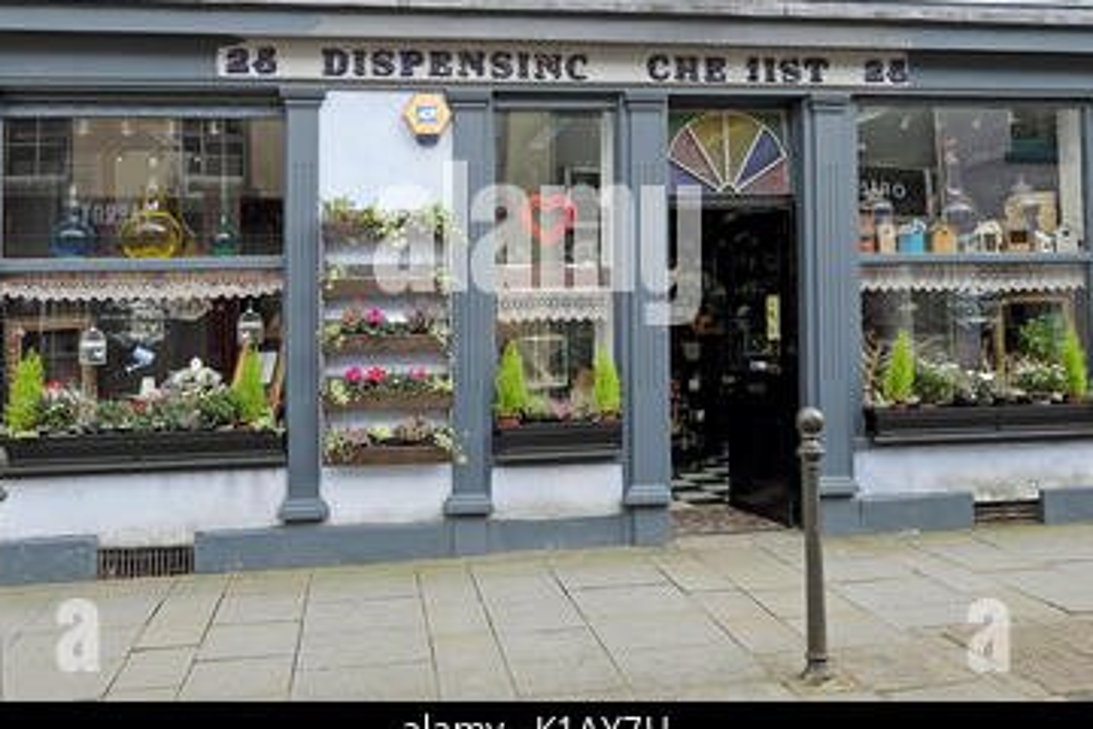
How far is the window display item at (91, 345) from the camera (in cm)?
719.1
